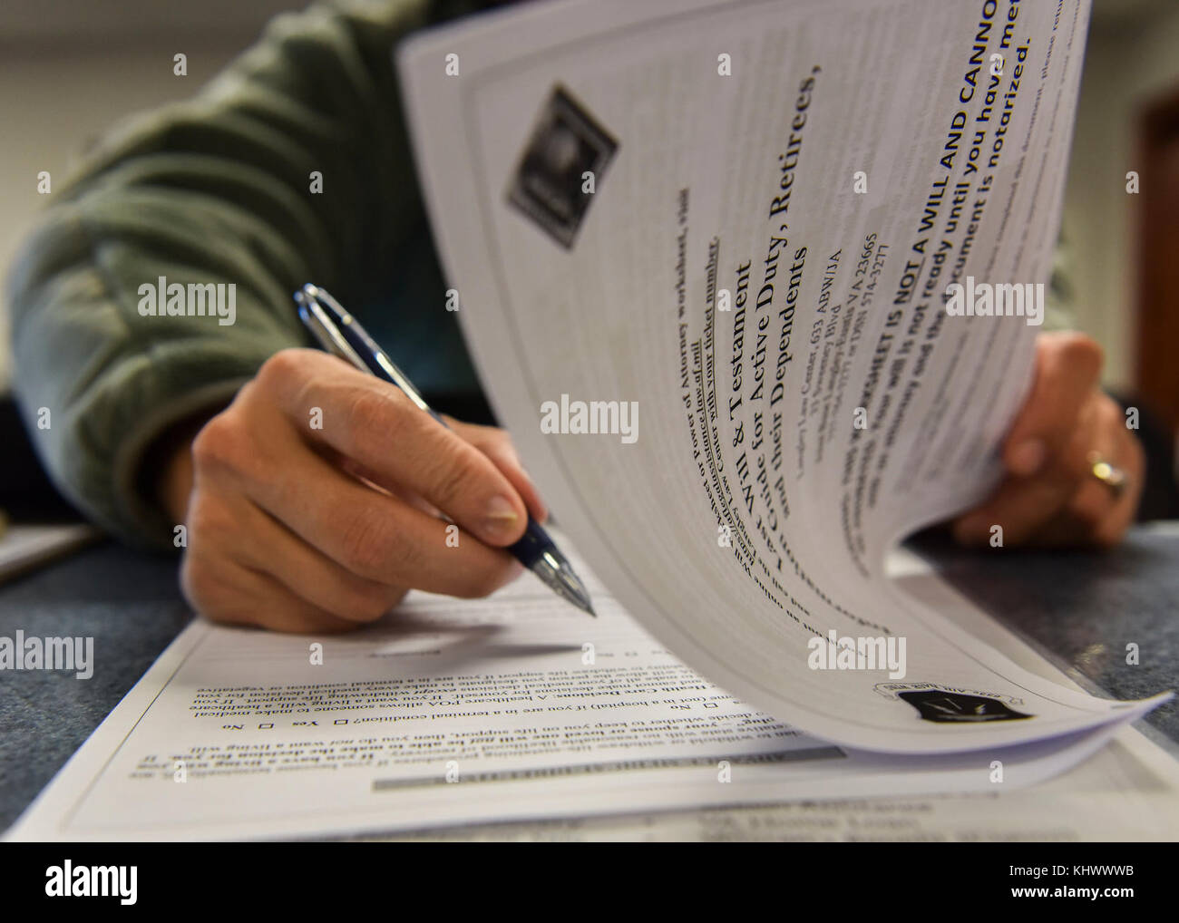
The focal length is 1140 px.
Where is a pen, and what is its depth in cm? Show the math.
Pixel: (382, 368)
Opposite edges: (302, 287), (594, 613)
Size in the image = sqrt((594 - 302)^2 + (613 - 287)^2) = 438 px
Real size: about 11.5 cm
Distance from the camera = focal length * real size / size in the image = 1140 * 11.5 / 438 = 29.9 cm
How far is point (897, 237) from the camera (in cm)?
24.9
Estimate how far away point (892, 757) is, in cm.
21.1
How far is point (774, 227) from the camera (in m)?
0.23
